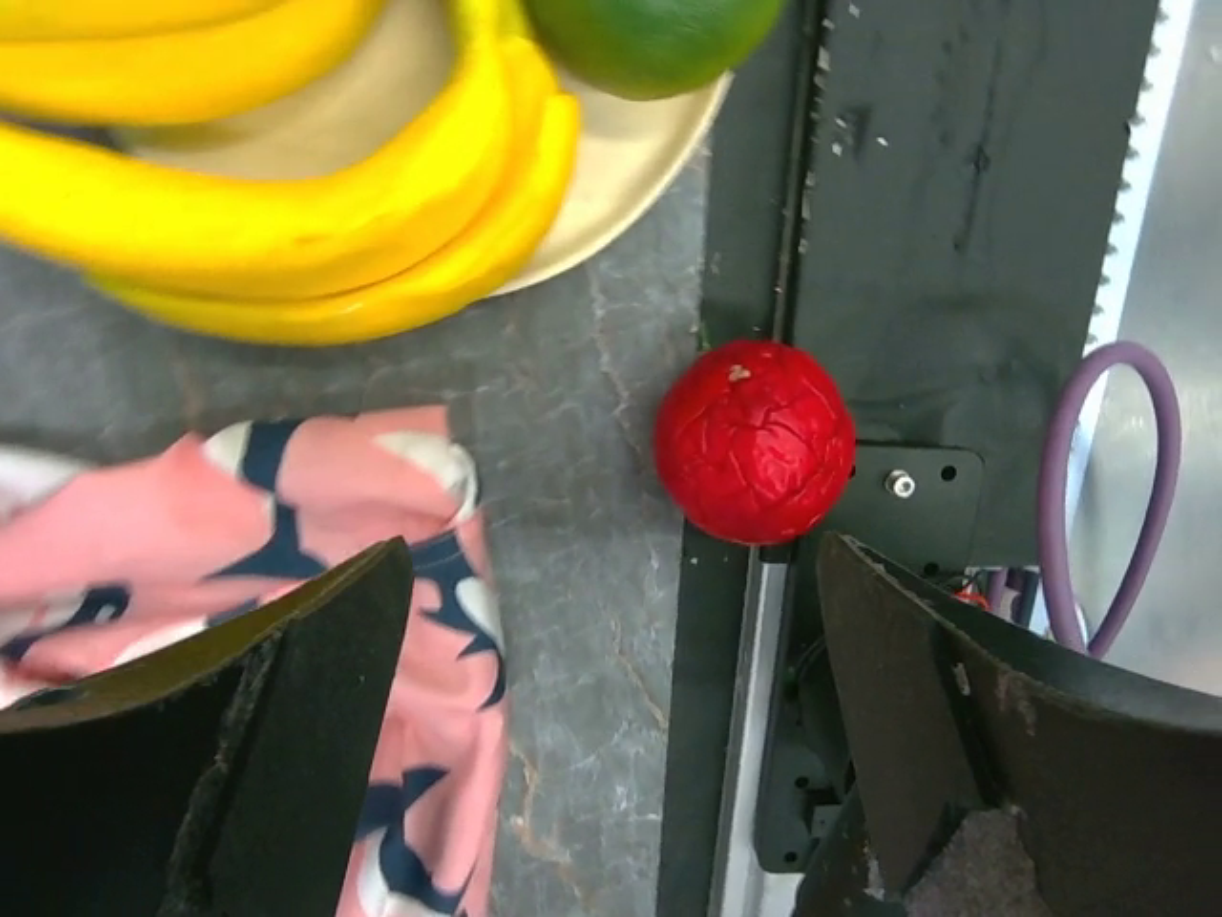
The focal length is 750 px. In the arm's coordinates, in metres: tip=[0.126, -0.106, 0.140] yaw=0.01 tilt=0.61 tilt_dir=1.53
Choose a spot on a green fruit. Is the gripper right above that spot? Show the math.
Green fruit: pixel (638, 48)
Spot straight below the gripper: (602, 414)
Offset right in the picture: about 0.010 m
Offset up in the picture: about 0.110 m
Picture right, in the arm's axes = (cos(yaw), sin(yaw)) = (cos(0.01), sin(0.01)) = (1.000, 0.010)
Picture up, in the arm's axes = (-sin(yaw), cos(yaw)) = (-0.010, 1.000)
Move = offset right * picture right + offset up * picture up = 0.010 * (1.000, 0.010) + 0.110 * (-0.010, 1.000) = (0.009, 0.110) m
Goal = tip + move = (0.126, -0.106) + (0.009, 0.110) = (0.135, 0.004) m
Distance to move = sqrt(0.009^2 + 0.110^2) = 0.110 m
Lined up (within 0.02 m)? 0.110 >= 0.02, so no
